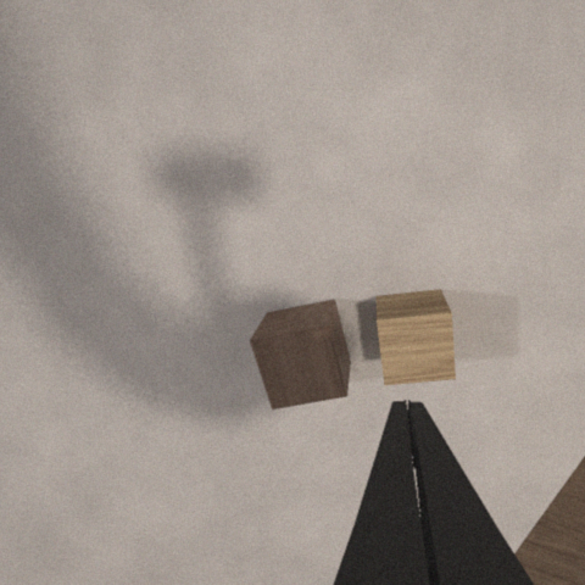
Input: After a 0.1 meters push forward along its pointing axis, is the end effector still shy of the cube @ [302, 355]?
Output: no
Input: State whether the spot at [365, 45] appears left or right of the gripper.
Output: left
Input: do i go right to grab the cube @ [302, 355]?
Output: no
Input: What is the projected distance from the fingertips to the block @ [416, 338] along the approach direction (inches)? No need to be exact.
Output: 3 inches
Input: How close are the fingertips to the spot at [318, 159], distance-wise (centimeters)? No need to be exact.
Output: 16 centimeters
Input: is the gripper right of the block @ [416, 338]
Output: no
